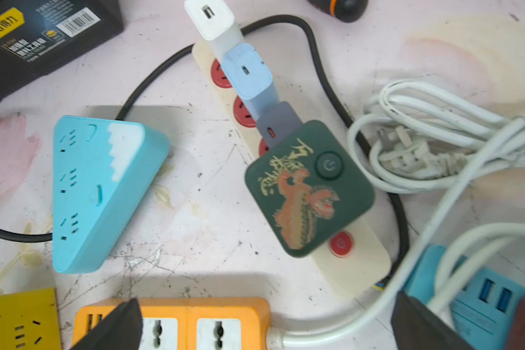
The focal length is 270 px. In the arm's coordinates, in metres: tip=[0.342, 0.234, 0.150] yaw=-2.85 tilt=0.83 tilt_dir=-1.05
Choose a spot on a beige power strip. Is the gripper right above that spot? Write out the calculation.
Beige power strip: pixel (353, 272)
Where the gripper would land: (304, 285)
Error right in the picture ≈ 0.036 m
Error up in the picture ≈ 0.010 m
Picture right, in the arm's axes = (cos(yaw), sin(yaw)) = (cos(-2.85), sin(-2.85)) = (-0.958, -0.287)
Picture up, in the arm's axes = (-sin(yaw), cos(yaw)) = (0.287, -0.958)
Move = error right × picture right + error up × picture up = 0.036 × (-0.958, -0.287) + 0.010 × (0.287, -0.958) = (-0.032, -0.020) m
Target = tip + move = (0.342, 0.234) + (-0.032, -0.020) = (0.310, 0.214) m
Distance to move = √((-0.032)² + (-0.020)²) = 0.038 m
Lined up (within 0.02 m)? 0.038 ≥ 0.02, so no
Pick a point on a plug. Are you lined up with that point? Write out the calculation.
Plug: pixel (212, 16)
Where the gripper would land: (304, 285)
Error right in the picture ≈ -0.051 m
Error up in the picture ≈ 0.172 m
Picture right, in the arm's axes = (cos(yaw), sin(yaw)) = (cos(-2.85), sin(-2.85)) = (-0.958, -0.287)
Picture up, in the arm's axes = (-sin(yaw), cos(yaw)) = (0.287, -0.958)
Move = error right × picture right + error up × picture up = -0.051 × (-0.958, -0.287) + 0.172 × (0.287, -0.958) = (0.098, -0.150) m
Target = tip + move = (0.342, 0.234) + (0.098, -0.150) = (0.440, 0.084) m
Distance to move = √(0.098² + (-0.150)²) = 0.179 m
Lined up (within 0.02 m)? 0.179 ≥ 0.02, so no
